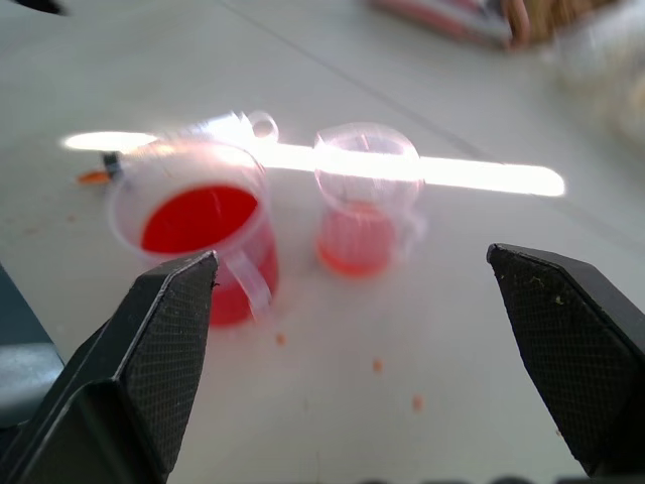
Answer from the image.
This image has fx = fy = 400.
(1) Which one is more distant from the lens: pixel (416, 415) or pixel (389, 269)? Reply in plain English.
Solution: That's pixel (389, 269).
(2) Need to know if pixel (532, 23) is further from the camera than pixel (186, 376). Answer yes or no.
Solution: Yes.
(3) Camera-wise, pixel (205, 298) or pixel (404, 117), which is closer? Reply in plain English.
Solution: Looks like pixel (205, 298).
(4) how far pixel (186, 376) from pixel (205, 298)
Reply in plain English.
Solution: Roughly 0.020 m in a straight line.
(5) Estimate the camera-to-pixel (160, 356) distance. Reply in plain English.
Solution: Roughly 0.067 m from the viewpoint.
